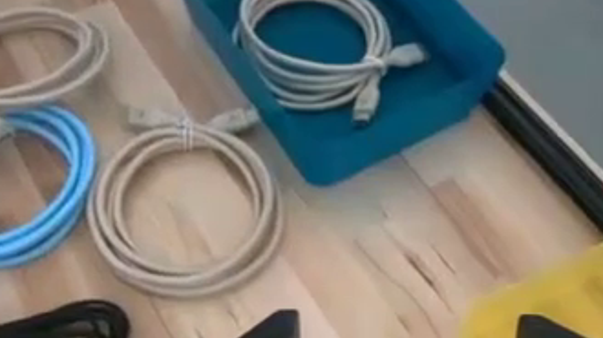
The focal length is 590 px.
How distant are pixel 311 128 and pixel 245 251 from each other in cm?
13.2

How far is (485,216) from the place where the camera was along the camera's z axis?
1.528 ft

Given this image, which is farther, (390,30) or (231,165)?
(390,30)

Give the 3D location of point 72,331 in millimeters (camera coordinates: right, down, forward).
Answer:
(-153, 109, 400)

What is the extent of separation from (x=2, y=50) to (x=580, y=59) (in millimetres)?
1709

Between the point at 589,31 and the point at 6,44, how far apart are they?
1815mm

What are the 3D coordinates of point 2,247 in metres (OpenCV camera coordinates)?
(-0.210, 0.057, 0.432)

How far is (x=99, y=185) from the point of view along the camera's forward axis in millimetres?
463

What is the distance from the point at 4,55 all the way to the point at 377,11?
0.335 metres

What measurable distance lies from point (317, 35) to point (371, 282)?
25.4 cm

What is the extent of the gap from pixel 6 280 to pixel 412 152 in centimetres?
32.6

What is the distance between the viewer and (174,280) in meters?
0.429

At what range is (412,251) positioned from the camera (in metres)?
0.449

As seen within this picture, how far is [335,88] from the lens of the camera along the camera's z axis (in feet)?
1.691

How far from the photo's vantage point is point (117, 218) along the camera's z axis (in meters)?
0.457

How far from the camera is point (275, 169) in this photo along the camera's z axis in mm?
491

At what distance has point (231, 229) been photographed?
459 mm

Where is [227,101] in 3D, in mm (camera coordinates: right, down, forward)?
(-63, -57, 531)

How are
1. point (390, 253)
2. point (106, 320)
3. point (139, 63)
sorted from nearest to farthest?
point (106, 320) < point (390, 253) < point (139, 63)

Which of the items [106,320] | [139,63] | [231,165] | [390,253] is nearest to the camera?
[106,320]

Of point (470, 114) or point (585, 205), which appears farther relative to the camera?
point (470, 114)

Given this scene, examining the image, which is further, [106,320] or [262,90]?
[262,90]

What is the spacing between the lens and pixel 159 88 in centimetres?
53.8
